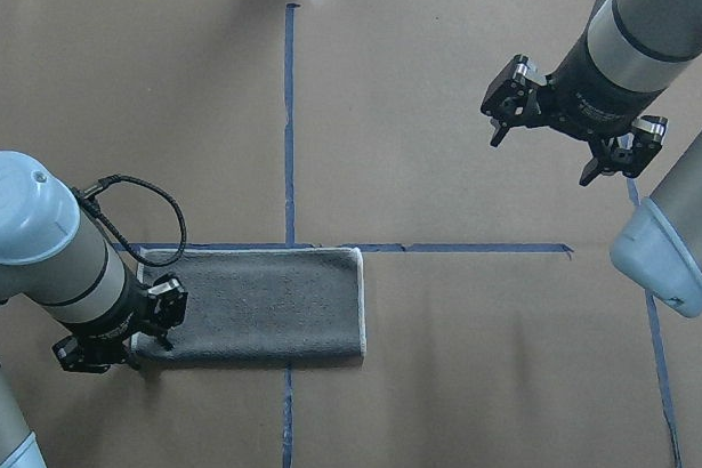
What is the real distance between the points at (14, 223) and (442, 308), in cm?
49.4
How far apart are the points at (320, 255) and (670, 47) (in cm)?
43.4
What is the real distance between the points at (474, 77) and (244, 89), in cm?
28.2
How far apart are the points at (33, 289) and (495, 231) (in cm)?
53.0
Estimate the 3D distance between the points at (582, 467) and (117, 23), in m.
0.773
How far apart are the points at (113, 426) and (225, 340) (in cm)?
14.5
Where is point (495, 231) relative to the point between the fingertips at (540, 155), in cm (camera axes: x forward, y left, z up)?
14.7, 0.7, -5.1
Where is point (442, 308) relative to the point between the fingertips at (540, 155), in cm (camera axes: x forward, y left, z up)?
11.8, 7.3, -14.0
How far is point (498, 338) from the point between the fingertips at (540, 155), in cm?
20.2
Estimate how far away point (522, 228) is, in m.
0.903
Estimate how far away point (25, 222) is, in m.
0.520
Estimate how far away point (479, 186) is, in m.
0.928
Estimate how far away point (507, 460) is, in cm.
81.6
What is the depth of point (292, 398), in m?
0.831
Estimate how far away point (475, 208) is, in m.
0.920
